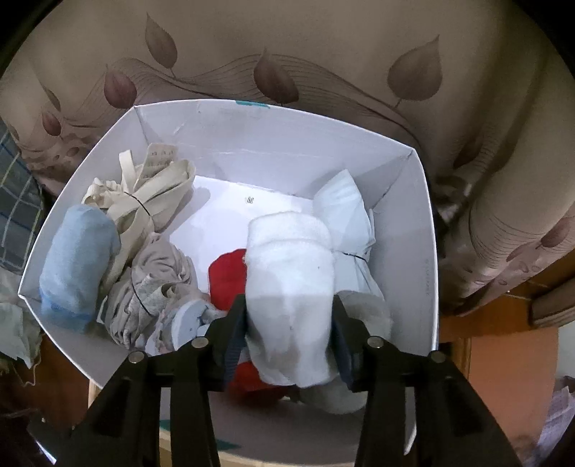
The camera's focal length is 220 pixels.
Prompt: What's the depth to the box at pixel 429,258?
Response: 121 mm.

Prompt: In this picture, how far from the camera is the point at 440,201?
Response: 331 mm.

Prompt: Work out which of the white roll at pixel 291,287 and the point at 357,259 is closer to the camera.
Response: The white roll at pixel 291,287.

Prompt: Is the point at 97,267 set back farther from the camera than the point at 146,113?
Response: No.

